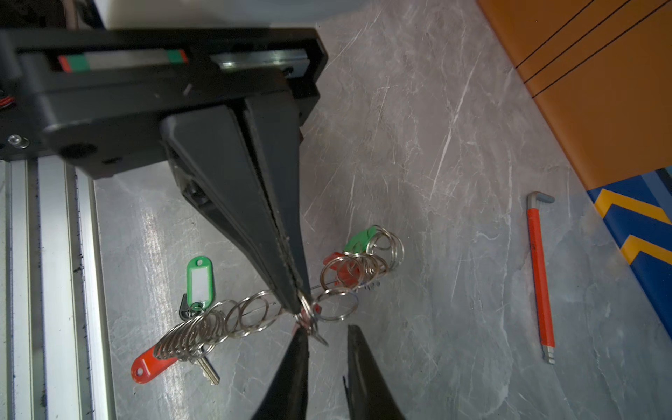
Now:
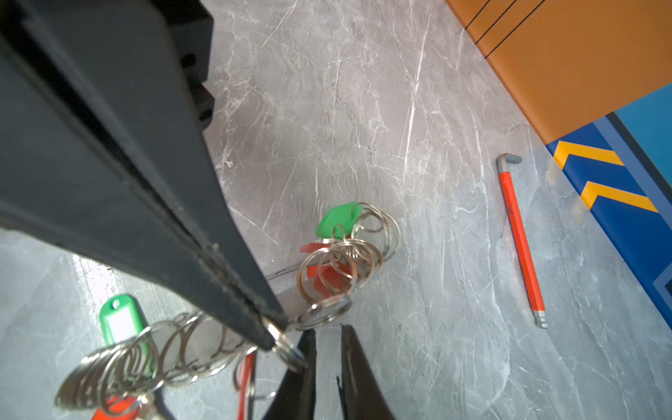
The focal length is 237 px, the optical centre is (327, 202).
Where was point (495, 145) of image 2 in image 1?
[528, 182]
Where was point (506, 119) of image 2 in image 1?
[545, 159]
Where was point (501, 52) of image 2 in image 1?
[550, 94]
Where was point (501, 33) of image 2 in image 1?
[551, 76]
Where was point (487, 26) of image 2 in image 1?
[538, 67]
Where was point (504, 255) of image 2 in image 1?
[520, 286]
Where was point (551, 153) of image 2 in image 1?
[592, 200]
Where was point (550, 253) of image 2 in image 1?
[572, 296]
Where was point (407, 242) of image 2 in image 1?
[425, 253]
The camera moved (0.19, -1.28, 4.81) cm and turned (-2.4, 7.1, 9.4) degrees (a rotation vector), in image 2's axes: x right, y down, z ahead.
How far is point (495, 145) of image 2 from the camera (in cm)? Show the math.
Match in image 1: (528, 182)
Lens distortion: small
Without the rotation = (528, 182) rotated by (2.4, -7.1, -9.4) degrees = (477, 146)
Parallax in x = 477 - 495 = -18 px
Pixels from centre = 477 - 327 = 150 px
Depth = (focal length * move right - pixels from centre * move ahead) / parallax = (237 * 0.19 - 150 * 4.81) / (-18) = (45.03 - 721.5) / (-18) = -676.47 / (-18) = 37.6 cm
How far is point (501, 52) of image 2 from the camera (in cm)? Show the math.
Match in image 1: (550, 94)
Lens distortion: small, but non-square pixels can throw off triangulation
Depth ~ 46.3 cm
